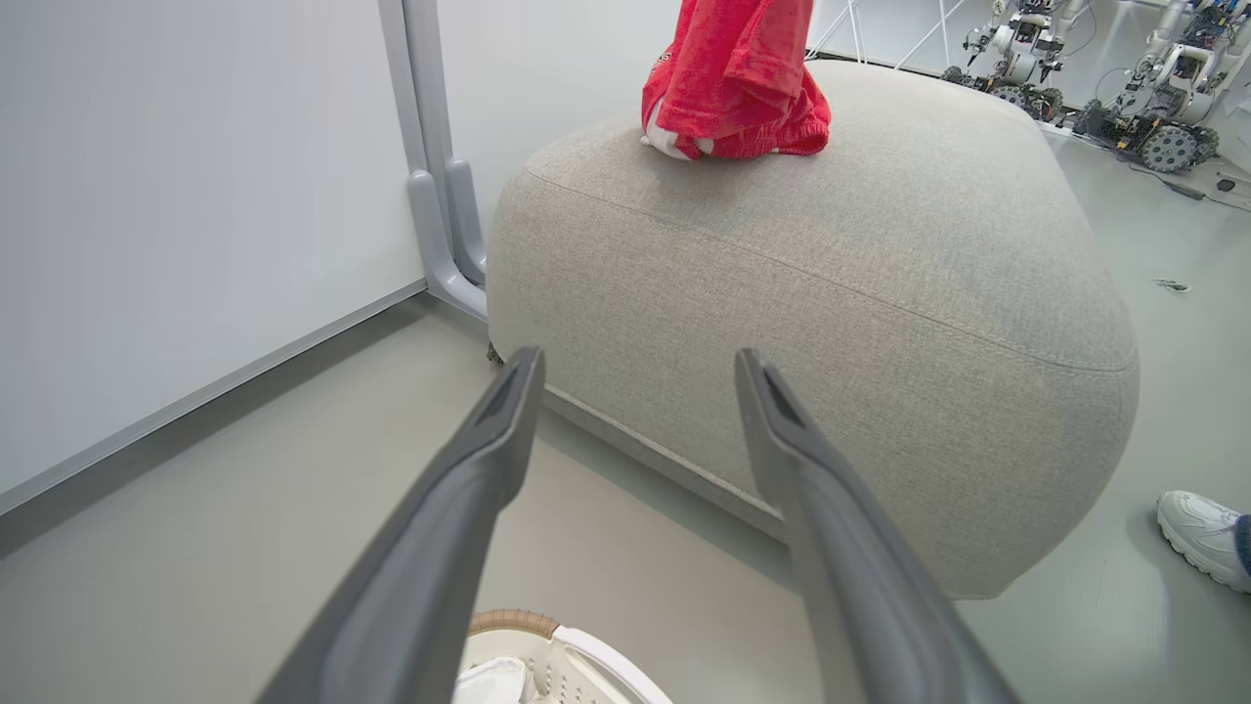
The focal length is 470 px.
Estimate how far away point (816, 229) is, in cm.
36.7
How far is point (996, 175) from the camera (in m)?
0.449
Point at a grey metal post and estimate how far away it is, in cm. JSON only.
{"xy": [448, 195], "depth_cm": 72.5}
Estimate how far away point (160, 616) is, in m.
0.421
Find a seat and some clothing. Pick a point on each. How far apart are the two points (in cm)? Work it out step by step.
Seat: pixel (831, 292), depth ≈ 34.5 cm
Clothing: pixel (733, 77), depth ≈ 35.6 cm
Difference in the image plane ≈ 18.0 cm
Depth difference = 35.6 - 34.5 = 1.1 cm
Distance = √(difference in the image plane² + depth difference²) = √(18.0² + 1.1²) = 18.0 cm
